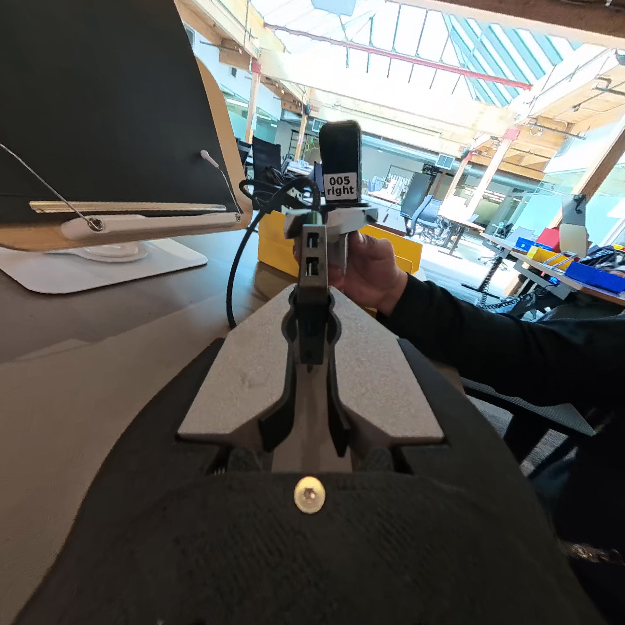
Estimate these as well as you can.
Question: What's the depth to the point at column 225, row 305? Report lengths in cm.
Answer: 34.3

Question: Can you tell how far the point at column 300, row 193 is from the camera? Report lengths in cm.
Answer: 50.7

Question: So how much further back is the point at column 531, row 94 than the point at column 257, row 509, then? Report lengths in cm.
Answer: 461.9

